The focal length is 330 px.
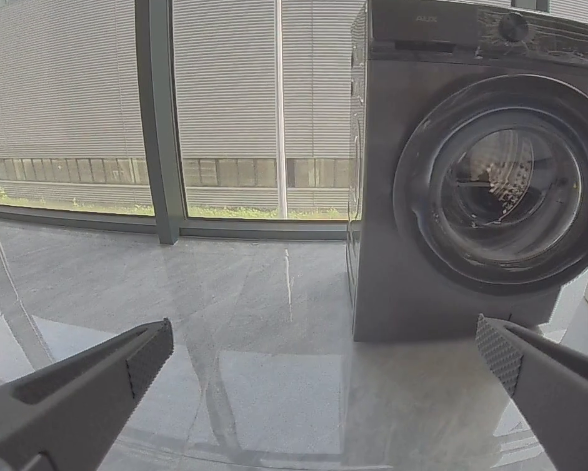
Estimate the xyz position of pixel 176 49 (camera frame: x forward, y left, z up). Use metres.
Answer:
(1.115, 0.484, 0.715)

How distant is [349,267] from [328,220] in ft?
1.373

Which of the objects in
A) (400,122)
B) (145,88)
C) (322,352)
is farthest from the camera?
(145,88)

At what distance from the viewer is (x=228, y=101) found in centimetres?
119.7

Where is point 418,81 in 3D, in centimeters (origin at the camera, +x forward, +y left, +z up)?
(52.7, -23.1, 27.9)

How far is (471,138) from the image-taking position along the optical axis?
56.8 cm

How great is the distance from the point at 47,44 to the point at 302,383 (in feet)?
5.561

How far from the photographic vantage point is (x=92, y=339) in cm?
86.4

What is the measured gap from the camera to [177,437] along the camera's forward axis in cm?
64.1

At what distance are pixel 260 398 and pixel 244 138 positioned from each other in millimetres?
936

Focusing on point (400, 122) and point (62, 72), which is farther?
point (62, 72)

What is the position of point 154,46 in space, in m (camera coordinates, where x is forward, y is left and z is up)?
(0.998, 0.523, 0.659)

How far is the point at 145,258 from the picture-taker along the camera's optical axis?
4.133ft

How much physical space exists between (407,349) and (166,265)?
2.913 feet

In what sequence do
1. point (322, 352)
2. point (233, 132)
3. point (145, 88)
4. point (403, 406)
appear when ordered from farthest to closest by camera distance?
point (233, 132) > point (145, 88) > point (322, 352) > point (403, 406)

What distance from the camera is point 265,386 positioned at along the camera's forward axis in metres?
0.763

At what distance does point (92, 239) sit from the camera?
1.386m

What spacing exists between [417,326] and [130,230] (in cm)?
127.0

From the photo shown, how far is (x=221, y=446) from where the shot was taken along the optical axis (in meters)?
0.630

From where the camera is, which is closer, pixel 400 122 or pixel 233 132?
pixel 400 122

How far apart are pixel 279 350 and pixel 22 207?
169.9 cm

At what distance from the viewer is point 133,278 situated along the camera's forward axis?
44.93 inches

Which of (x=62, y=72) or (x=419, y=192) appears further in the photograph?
(x=62, y=72)
